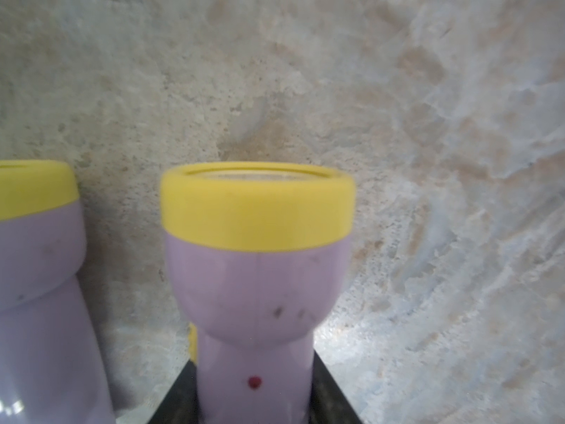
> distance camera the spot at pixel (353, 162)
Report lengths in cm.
It's roughly 9.2 cm from the lens.
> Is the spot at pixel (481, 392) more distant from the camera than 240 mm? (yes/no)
No
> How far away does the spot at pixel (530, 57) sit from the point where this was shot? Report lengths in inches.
The depth is 3.7 in.
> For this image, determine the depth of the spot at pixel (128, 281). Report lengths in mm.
87 mm from the camera.
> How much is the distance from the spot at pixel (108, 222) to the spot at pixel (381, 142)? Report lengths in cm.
That's roughly 10.5 cm.
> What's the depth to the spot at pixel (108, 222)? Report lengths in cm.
About 8.2 cm from the camera.
